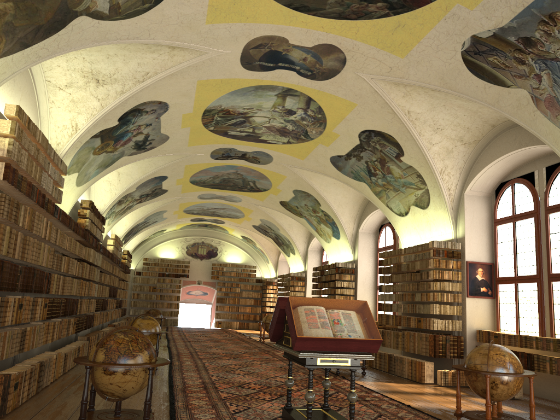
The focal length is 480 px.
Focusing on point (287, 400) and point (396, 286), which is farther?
point (396, 286)

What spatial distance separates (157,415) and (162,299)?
1122 inches

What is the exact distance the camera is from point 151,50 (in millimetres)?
10282

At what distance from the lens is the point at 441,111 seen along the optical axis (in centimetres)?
1219

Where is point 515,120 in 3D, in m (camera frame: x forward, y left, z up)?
(10.18, -4.94, 2.08)

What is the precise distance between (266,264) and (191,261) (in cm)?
579

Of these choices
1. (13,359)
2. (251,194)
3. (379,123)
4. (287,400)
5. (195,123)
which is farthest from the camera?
(251,194)

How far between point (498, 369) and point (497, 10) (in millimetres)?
5977

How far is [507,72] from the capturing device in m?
9.41

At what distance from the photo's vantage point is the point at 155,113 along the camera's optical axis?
13159 mm

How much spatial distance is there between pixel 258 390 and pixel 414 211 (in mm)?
8103

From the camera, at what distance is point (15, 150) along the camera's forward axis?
7.79m

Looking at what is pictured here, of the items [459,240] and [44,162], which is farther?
[459,240]

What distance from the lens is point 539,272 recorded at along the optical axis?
39.0 feet

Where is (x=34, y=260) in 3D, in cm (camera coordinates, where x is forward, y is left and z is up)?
(946, 479, -79)

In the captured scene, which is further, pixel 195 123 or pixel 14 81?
pixel 195 123

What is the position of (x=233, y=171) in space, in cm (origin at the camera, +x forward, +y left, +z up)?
(2118, 204, 208)

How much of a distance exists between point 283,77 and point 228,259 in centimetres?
2669

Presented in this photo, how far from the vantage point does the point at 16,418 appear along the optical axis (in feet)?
23.3

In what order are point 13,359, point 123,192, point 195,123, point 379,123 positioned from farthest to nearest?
point 123,192 → point 195,123 → point 379,123 → point 13,359

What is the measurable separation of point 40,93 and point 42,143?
2.38 m

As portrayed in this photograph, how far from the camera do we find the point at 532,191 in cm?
1235

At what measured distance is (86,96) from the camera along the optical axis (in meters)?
11.2
